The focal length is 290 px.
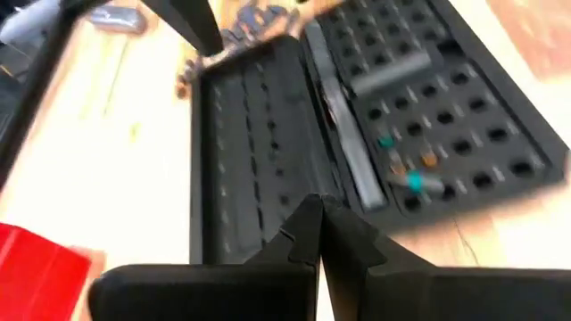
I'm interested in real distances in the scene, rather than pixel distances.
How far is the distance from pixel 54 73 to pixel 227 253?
0.427 meters

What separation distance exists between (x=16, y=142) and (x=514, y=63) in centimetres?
50.6

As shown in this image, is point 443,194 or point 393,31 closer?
point 443,194

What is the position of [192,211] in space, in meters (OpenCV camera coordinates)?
(-0.065, 0.033, 0.196)

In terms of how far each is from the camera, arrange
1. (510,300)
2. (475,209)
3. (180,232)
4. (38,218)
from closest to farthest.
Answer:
(510,300) → (475,209) → (180,232) → (38,218)

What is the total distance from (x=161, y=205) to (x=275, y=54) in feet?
0.491

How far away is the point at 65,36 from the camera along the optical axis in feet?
1.505

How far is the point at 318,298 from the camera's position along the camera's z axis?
14.7 centimetres

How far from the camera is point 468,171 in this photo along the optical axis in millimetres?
145

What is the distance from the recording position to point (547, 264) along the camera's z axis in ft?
0.389

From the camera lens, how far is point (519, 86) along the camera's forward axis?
0.502 ft

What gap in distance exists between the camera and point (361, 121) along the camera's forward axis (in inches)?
6.93

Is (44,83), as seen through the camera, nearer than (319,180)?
No

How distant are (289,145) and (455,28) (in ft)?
0.420

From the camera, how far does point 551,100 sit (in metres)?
0.144

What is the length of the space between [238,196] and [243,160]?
2.6 cm

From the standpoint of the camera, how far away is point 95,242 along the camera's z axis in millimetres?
230

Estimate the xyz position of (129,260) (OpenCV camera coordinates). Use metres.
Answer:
(-0.115, 0.071, 0.208)

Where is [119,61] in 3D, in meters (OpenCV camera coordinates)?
(-0.207, -0.124, 0.351)

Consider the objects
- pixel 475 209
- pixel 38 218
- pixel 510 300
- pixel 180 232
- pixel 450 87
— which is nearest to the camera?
pixel 510 300

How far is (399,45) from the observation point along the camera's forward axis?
19.2 cm

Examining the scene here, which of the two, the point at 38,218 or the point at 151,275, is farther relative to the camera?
the point at 38,218

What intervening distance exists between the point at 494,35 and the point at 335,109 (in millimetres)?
104
